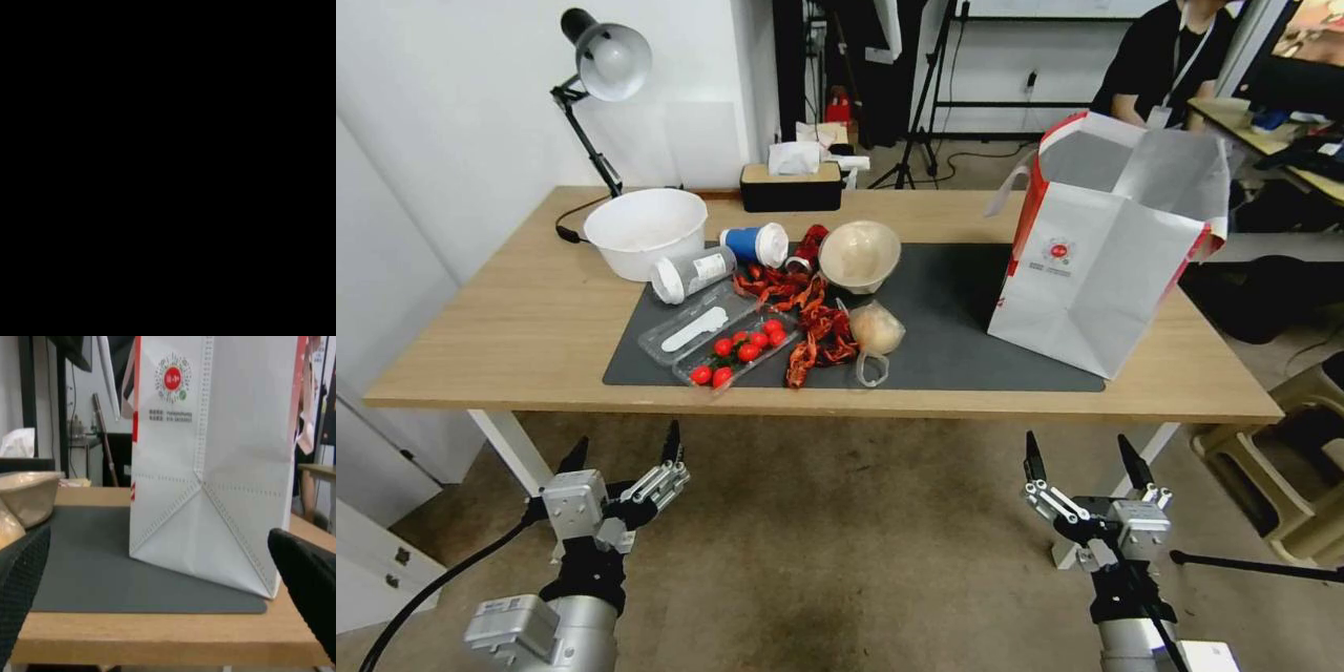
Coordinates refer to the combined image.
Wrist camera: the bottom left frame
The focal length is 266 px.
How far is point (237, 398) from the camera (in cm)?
28.6
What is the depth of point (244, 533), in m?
0.301
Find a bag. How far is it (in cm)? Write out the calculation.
Pixel: (216, 455)
Endpoints: (132, 456), (293, 462)
Size in pixels = sqrt((293 - 132)^2 + (462 - 456)^2) = 161 px
Physical size: about 18.8 cm
Depth = focal length * physical size / size in pixels = 266 * 18.8 / 161 = 31.1 cm
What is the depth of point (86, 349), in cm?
139.8
